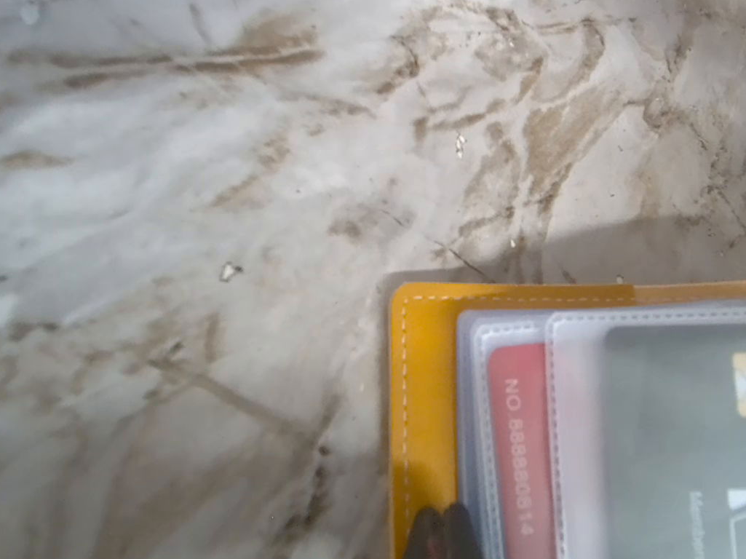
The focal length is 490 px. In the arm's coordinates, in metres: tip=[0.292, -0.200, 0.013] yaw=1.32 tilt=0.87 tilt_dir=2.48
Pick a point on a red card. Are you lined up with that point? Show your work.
Red card: at (520, 443)
Where the gripper would land if lowered straight down: (420, 538)
Gap right in the image ≈ 0.012 m
Gap up in the image ≈ 0.018 m
Image right, in the arm's axes = (cos(yaw), sin(yaw)) = (cos(1.32), sin(1.32)) = (0.248, 0.969)
Image up, in the arm's axes = (-sin(yaw), cos(yaw)) = (-0.969, 0.248)
Move = gap right · image right + gap up · image up = 0.012 · (0.248, 0.969) + 0.018 · (-0.969, 0.248) = (-0.014, 0.016) m
Goal = tip + move = (0.292, -0.200) + (-0.014, 0.016) = (0.278, -0.184) m
Length of the move = √((-0.014)² + 0.016²) = 0.021 m
Lined up (within 0.02 m)? 0.021 ≥ 0.02, so no
